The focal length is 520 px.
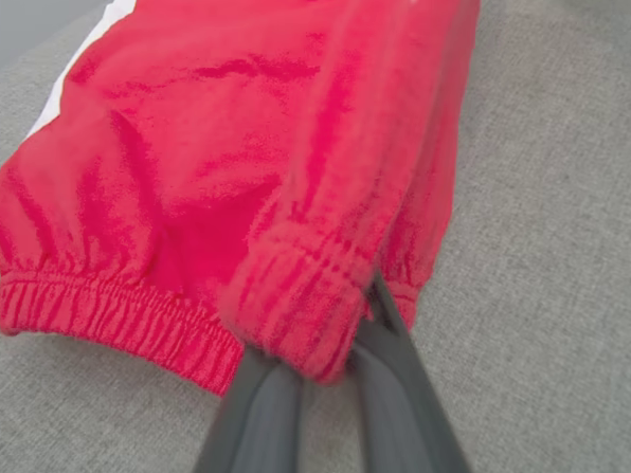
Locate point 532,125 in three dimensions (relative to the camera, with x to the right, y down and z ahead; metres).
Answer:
(0.096, -0.049, 0.226)

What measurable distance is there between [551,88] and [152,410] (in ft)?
0.71

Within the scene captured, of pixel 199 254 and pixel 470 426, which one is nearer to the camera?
pixel 470 426

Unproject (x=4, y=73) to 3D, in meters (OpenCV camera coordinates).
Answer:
(-0.196, -0.103, 0.329)

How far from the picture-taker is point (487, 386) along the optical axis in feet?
0.53

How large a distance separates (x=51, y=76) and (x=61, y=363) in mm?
200

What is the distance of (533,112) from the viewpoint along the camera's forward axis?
9.08 inches

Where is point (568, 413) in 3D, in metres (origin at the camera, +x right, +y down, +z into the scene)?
(0.077, 0.054, 0.157)

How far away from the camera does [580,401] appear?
0.521 feet

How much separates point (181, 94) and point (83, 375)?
0.410 ft

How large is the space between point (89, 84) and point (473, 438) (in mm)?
219

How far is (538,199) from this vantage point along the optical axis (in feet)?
0.66

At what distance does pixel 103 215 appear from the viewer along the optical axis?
17.8 cm

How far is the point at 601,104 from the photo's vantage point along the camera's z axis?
0.23 metres

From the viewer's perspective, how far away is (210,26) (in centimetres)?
26.6

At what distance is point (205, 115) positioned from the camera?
0.22 metres

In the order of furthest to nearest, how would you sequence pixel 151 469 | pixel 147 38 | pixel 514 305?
pixel 147 38 → pixel 514 305 → pixel 151 469

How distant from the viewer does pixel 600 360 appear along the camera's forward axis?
0.17 metres

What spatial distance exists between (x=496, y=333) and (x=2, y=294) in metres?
0.16

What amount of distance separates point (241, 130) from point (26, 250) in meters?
0.09

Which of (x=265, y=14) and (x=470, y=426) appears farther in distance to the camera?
(x=265, y=14)

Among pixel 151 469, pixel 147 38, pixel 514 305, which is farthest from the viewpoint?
pixel 147 38
